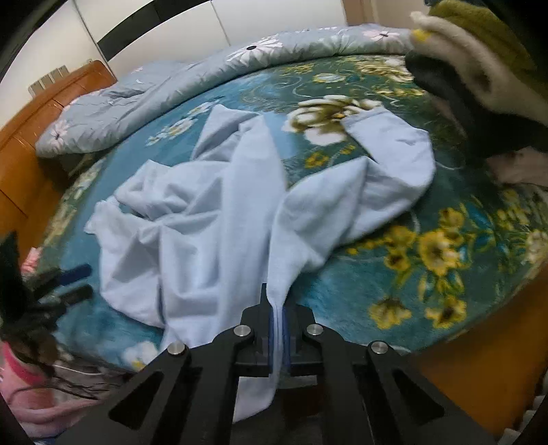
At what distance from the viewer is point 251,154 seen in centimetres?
17.9

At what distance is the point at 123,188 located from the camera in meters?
0.23

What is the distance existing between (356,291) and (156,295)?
0.576 feet

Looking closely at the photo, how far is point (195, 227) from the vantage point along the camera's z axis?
0.589 ft

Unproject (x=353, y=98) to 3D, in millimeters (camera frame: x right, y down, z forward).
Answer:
(133, -229, 275)

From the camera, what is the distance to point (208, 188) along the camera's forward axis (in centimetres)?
18.8

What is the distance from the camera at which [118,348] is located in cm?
16.9

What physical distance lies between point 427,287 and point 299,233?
0.11 metres

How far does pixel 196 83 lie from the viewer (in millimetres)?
503

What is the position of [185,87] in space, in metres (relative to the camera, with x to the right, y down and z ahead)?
(-0.285, -0.478, 0.509)

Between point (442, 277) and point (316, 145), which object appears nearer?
point (442, 277)

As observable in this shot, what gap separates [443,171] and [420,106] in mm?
162

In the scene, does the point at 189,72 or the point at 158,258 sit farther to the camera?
the point at 189,72

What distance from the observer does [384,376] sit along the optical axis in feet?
0.16

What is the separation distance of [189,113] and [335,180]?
503mm

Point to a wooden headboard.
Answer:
(41, 113)

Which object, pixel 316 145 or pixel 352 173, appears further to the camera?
pixel 316 145

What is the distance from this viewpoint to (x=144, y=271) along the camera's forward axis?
0.19 meters
